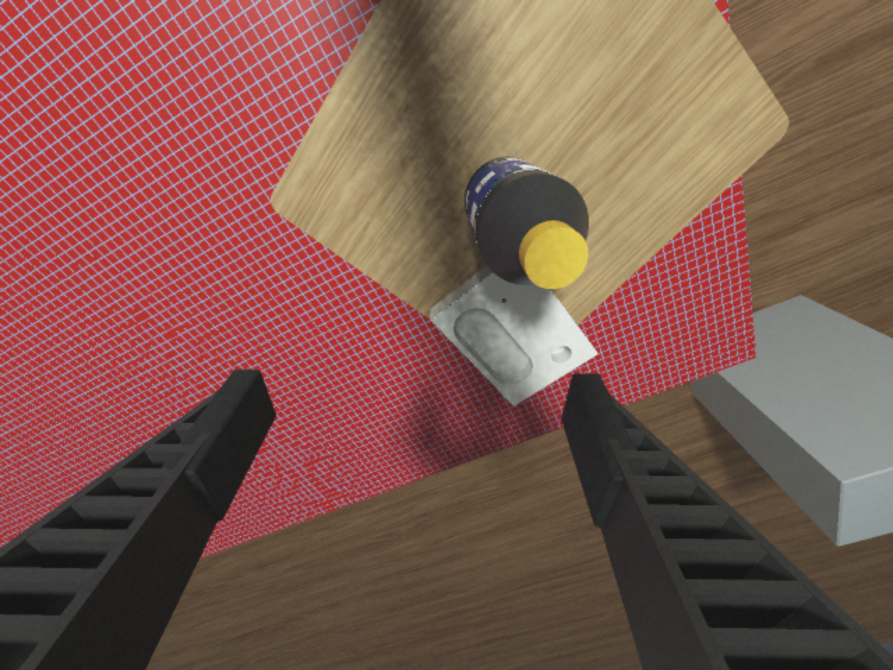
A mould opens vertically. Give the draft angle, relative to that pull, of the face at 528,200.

Roughly 32 degrees.

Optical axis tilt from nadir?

Roughly 30 degrees.

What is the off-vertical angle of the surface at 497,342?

Roughly 90 degrees.

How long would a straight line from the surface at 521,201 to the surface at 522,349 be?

Roughly 20 centimetres.

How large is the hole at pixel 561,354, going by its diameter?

Roughly 2 centimetres.

